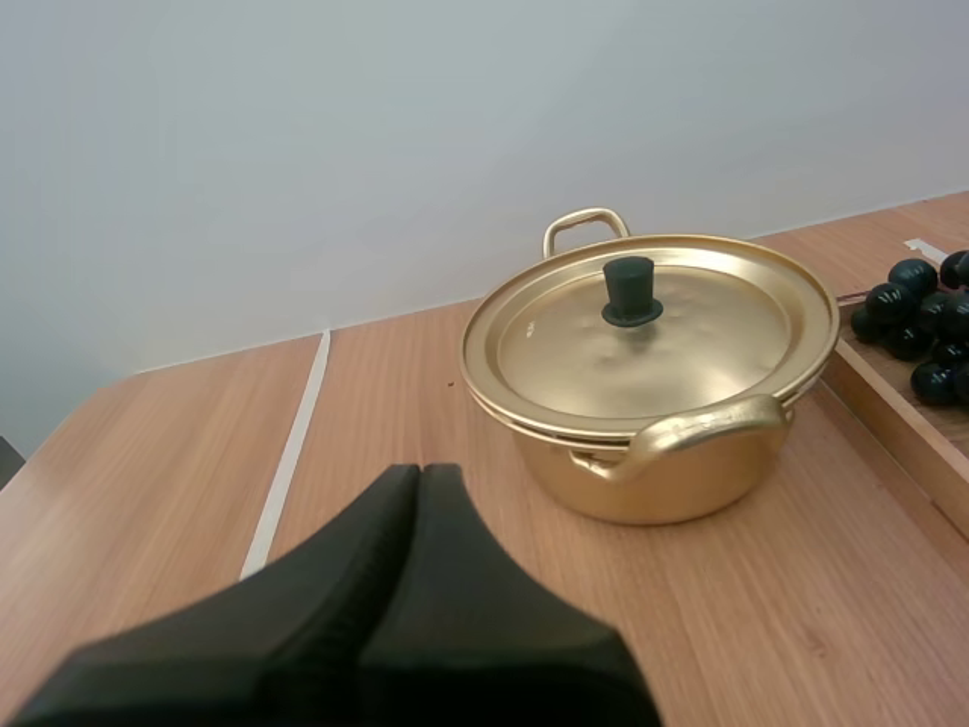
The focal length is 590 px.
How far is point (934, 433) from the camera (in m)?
0.247
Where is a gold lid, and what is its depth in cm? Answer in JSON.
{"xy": [745, 326], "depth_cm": 25.9}
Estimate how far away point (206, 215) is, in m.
0.449
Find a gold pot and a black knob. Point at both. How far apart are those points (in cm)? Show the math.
Gold pot: pixel (644, 362), depth ≈ 25.0 cm
Black knob: pixel (630, 306), depth ≈ 26.8 cm
Gap in the image plane ≈ 2.6 cm
Depth gap = 26.8 - 25.0 = 1.8 cm
Straight-line distance = √(gap in the image plane² + depth gap²) = √(2.6² + 1.8²) = 3.2 cm
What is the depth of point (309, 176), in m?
0.437
